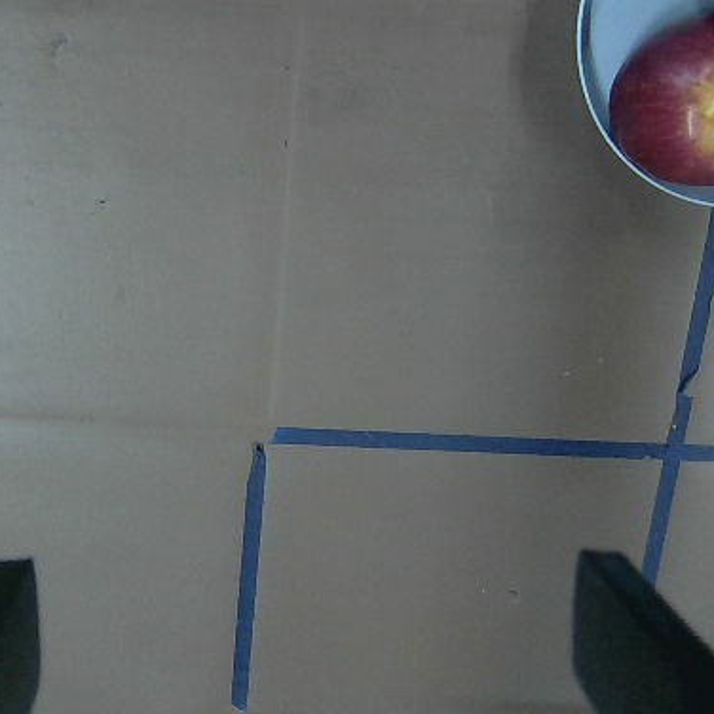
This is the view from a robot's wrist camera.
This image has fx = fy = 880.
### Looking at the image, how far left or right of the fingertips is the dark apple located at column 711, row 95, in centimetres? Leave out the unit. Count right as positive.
19.3

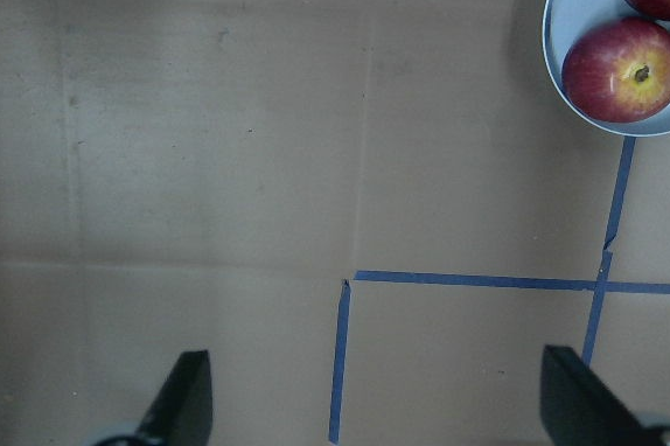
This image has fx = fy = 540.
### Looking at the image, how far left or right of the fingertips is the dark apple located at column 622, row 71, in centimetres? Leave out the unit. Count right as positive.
19.2

